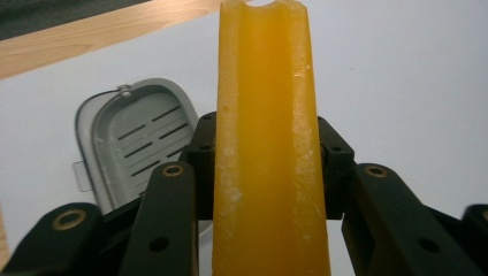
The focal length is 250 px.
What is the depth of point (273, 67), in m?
0.084
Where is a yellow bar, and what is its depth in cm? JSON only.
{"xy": [269, 229], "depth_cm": 6.9}
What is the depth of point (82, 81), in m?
0.236
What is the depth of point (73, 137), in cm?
21.8
